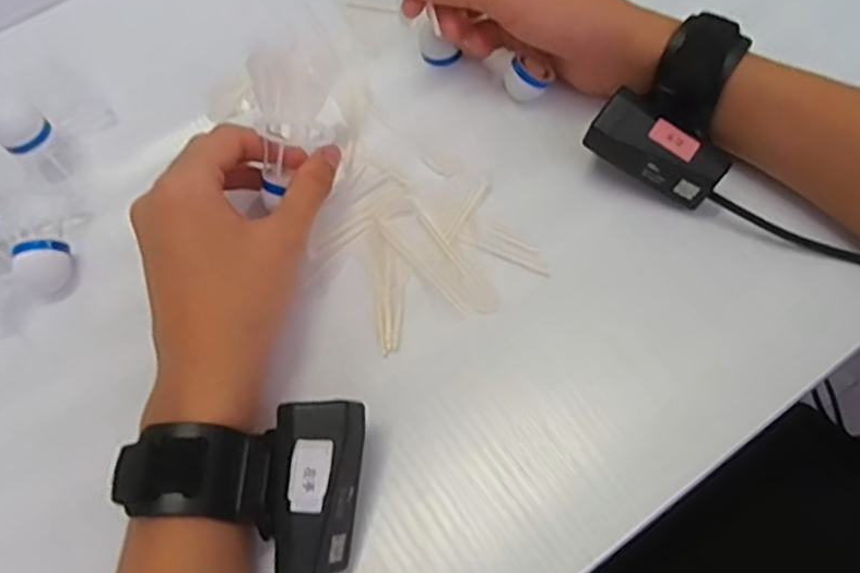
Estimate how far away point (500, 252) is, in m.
0.365
